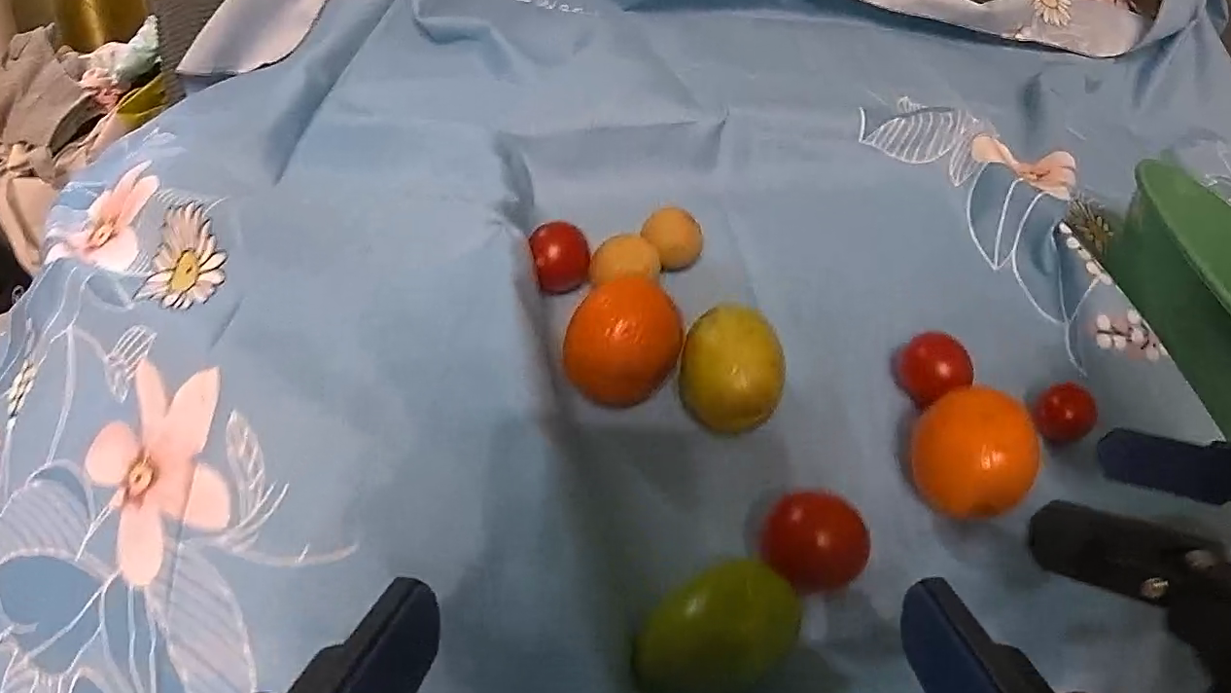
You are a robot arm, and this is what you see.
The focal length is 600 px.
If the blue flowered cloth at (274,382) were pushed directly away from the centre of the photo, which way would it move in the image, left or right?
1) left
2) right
1
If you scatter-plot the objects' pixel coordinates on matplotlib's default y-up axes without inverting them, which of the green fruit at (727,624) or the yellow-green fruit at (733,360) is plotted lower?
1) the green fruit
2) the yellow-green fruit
2
